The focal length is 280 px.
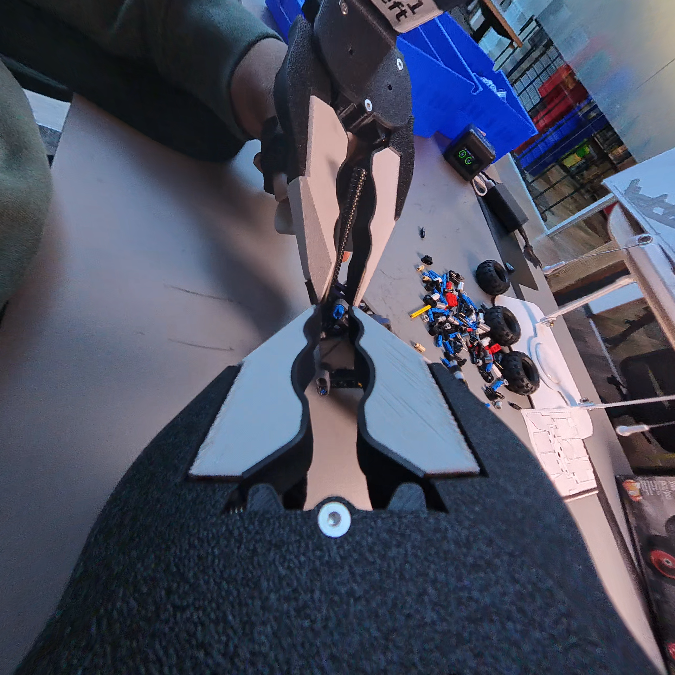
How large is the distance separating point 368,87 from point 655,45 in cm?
512.3

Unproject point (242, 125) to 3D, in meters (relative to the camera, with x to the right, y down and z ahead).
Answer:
(-0.070, -0.155, 0.207)

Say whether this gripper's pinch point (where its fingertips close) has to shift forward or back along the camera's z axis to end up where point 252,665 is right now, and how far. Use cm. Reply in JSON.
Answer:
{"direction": "back", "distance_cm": 11.6}

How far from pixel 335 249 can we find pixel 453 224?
37.8 cm

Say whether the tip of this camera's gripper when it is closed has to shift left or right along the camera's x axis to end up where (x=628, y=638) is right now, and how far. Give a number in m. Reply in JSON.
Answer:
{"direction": "right", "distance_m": 0.043}

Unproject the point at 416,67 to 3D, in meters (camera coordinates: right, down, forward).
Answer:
(0.101, -0.344, 0.361)

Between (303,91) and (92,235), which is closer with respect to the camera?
(303,91)

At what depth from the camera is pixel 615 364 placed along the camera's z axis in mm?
3044

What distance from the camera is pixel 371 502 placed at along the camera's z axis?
0.203 metres

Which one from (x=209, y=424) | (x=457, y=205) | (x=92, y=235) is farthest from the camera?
(x=457, y=205)

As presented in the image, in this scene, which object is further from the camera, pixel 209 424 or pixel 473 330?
pixel 473 330

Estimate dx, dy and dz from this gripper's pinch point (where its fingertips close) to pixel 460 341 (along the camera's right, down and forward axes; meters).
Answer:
(0.144, 0.019, 0.179)

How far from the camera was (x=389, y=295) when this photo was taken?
0.301 m

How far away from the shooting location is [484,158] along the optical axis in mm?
530

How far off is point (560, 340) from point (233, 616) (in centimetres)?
64.5

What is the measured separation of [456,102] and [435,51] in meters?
0.116

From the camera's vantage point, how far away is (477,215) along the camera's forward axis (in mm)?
534

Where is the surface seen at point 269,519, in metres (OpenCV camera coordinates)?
(-0.012, 0.033, 0.052)

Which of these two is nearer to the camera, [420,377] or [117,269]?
[420,377]

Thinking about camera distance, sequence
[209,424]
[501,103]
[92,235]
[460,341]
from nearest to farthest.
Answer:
1. [209,424]
2. [92,235]
3. [460,341]
4. [501,103]

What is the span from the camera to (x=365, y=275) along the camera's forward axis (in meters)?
0.167

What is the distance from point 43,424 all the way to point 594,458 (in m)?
0.606

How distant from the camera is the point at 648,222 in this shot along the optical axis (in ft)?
1.052

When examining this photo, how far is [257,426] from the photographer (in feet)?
0.241

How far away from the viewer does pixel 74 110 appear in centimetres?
19.1

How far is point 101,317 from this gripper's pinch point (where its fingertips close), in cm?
13.1

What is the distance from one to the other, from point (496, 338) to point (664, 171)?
0.877 ft
